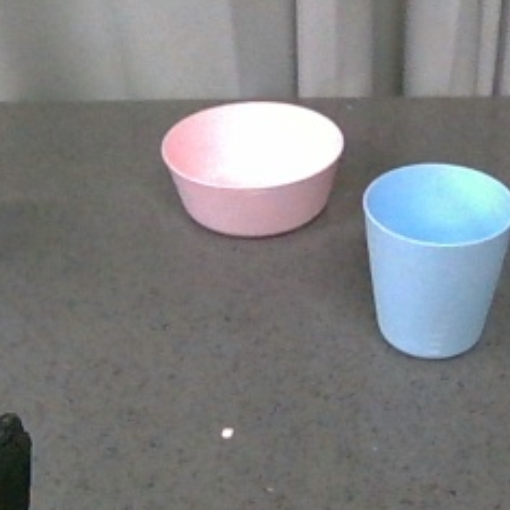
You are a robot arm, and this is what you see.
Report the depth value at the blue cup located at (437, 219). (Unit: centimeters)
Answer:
47.4 cm or so.
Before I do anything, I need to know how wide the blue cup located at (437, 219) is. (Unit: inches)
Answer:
Maybe 2.6 in.
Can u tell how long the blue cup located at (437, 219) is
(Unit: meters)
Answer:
Roughly 0.103 m at its longest.
